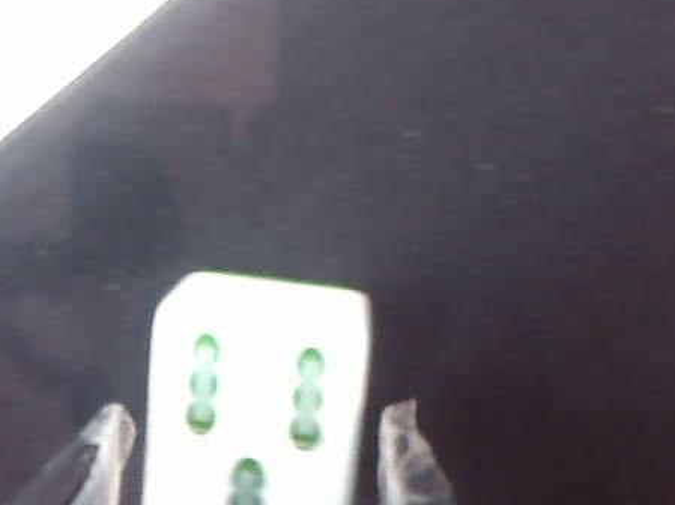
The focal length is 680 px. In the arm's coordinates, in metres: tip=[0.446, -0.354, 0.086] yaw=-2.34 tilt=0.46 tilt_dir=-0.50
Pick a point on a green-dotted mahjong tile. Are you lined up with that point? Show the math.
Green-dotted mahjong tile: at (259, 387)
Going straight down, the gripper lands at: (264, 407)
Error right in the image: about -0.001 m
Error up in the image: about 0.004 m
Image right, in the arm's axes = (cos(yaw), sin(yaw)) = (cos(-2.34), sin(-2.34)) = (-0.696, -0.718)
Image up, in the arm's axes = (-sin(yaw), cos(yaw)) = (0.718, -0.696)
Move = error right * image right + error up * image up = -0.001 * (-0.696, -0.718) + 0.004 * (0.718, -0.696) = (0.004, -0.002) m
New position = tip + move = (0.446, -0.354) + (0.004, -0.002) = (0.450, -0.356) m
Distance to move = sqrt(0.004^2 + (-0.002)^2) = 0.004 m
Lined up (within 0.02 m)? 0.004 < 0.02, so yes
